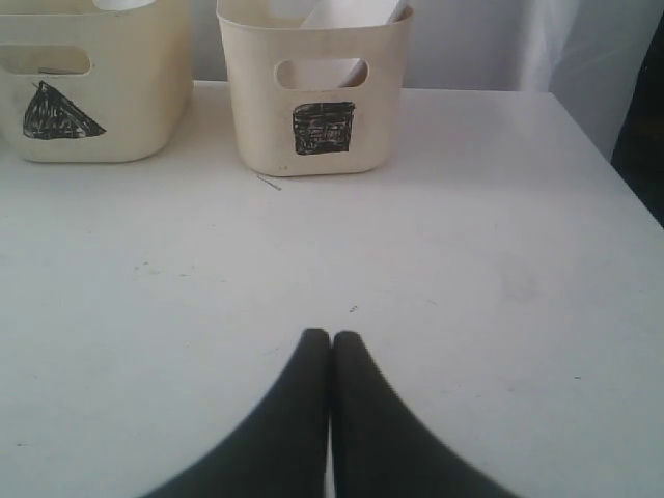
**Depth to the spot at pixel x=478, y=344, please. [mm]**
342 millimeters

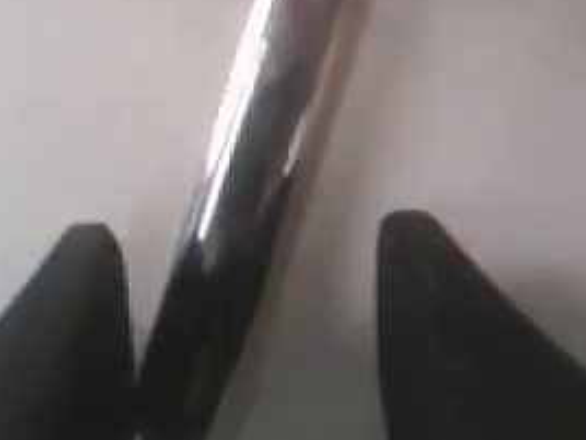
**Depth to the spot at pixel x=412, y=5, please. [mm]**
131 millimeters

